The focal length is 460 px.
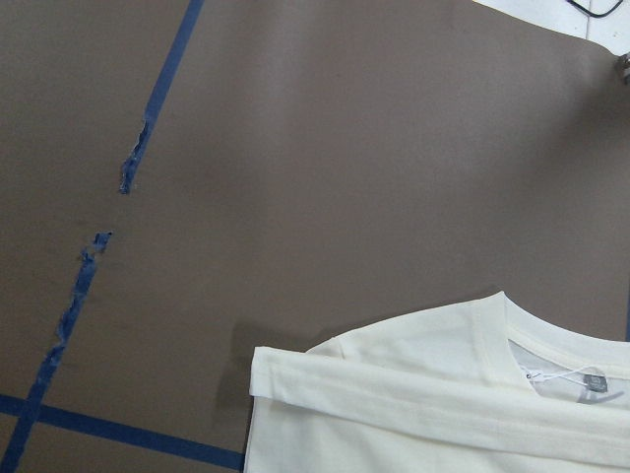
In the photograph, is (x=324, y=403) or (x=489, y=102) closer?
(x=324, y=403)

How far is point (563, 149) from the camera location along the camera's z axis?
383 mm

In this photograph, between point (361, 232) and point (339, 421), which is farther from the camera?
point (361, 232)

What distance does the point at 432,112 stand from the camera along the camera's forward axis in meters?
0.368

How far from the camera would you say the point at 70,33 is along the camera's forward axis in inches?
12.90

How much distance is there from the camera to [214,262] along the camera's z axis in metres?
0.310

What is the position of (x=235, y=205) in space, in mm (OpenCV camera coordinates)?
(-56, -24, 321)

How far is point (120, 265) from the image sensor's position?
0.980ft

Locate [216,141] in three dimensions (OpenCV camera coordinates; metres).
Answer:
(-0.071, -0.070, 0.329)

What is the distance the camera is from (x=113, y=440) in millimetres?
275

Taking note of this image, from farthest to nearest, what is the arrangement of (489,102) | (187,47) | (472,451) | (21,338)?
1. (489,102)
2. (187,47)
3. (472,451)
4. (21,338)

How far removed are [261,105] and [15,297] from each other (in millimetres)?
207

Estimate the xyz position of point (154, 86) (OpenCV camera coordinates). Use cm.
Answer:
(-11.6, -11.0, 33.0)

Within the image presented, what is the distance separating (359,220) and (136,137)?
16.8cm

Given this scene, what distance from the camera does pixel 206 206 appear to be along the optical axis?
0.318m

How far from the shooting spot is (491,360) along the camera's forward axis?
0.328m

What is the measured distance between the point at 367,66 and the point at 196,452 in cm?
30.5

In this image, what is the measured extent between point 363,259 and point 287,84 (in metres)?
0.146

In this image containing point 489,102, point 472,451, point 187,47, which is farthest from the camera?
point 489,102

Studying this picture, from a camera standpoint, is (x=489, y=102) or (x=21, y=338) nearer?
(x=21, y=338)

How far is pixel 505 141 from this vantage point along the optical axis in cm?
37.4

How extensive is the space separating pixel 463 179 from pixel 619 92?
0.607 feet

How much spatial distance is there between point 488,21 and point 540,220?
0.594 feet
